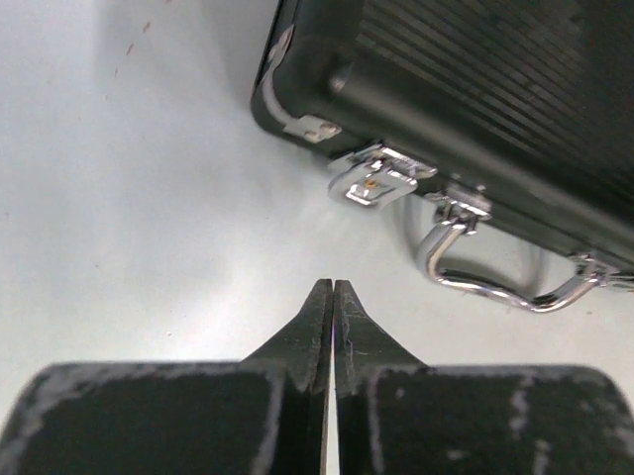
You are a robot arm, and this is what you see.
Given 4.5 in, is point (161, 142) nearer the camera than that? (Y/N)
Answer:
N
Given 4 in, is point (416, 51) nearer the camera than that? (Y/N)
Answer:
N
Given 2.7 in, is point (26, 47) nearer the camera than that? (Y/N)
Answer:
N
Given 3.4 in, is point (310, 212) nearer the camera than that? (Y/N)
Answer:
N
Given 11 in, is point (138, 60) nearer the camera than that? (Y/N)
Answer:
Y
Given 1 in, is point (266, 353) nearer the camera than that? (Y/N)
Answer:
N
